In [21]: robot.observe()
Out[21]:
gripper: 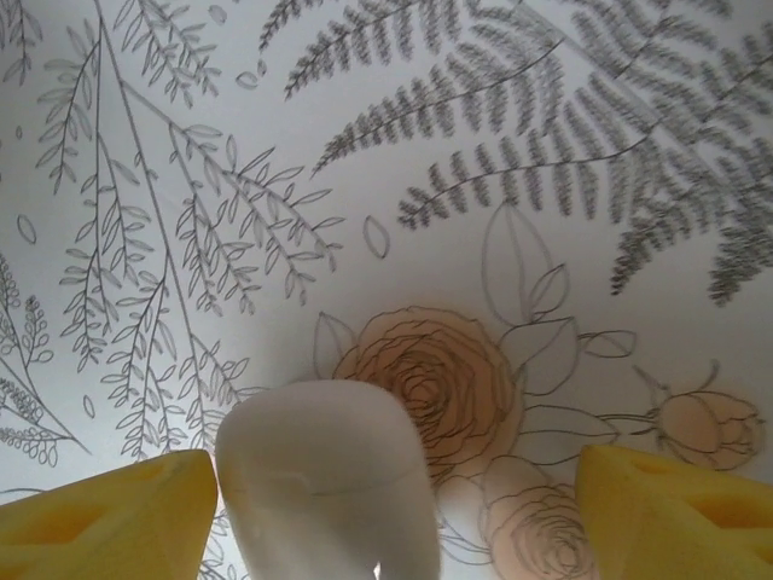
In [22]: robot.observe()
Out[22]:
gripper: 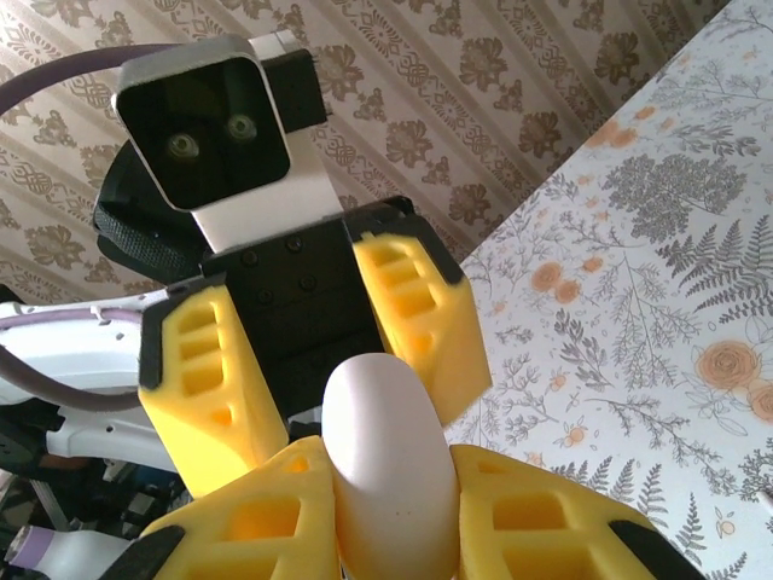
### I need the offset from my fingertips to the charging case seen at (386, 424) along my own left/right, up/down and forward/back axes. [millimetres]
2 mm to the left / 19 mm up / 8 mm back

